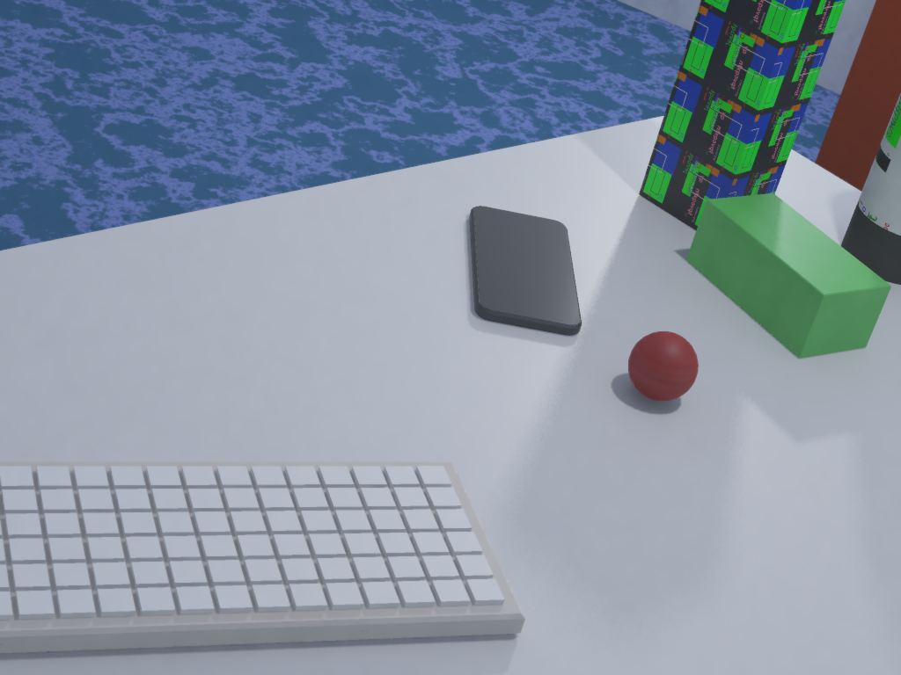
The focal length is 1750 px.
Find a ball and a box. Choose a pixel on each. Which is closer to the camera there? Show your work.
Ball: at (662, 366), depth: about 110.1 cm
Box: at (787, 274), depth: about 121.7 cm
Compare the depths: 110.1 < 121.7
Closer: ball
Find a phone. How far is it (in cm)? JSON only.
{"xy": [523, 271], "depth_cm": 121.6}
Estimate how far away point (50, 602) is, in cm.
82.3
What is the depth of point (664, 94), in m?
3.393
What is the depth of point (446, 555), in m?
0.919
